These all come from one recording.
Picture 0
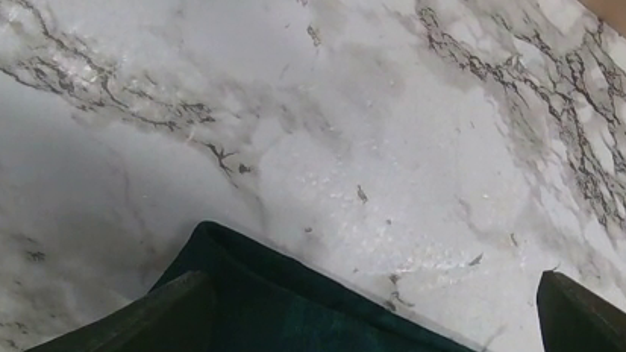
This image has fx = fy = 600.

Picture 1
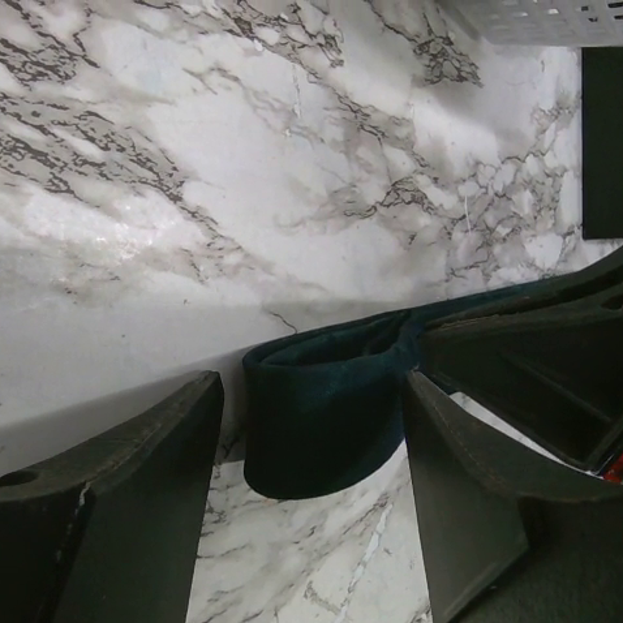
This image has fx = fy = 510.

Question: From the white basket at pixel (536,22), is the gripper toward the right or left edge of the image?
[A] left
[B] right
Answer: A

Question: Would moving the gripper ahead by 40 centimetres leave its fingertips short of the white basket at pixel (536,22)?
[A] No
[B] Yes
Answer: A

